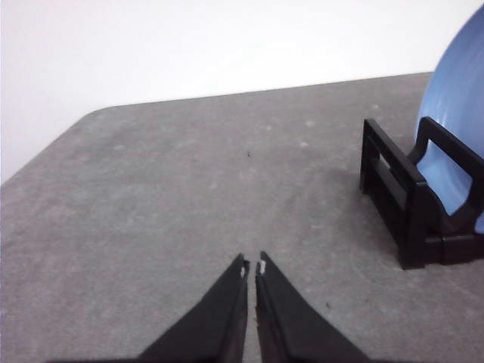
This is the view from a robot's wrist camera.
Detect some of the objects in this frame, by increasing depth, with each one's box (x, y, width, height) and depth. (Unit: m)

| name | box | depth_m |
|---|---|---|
| black dish rack | [360, 116, 124, 152] | 0.247 |
| blue plate | [417, 5, 67, 209] | 0.339 |

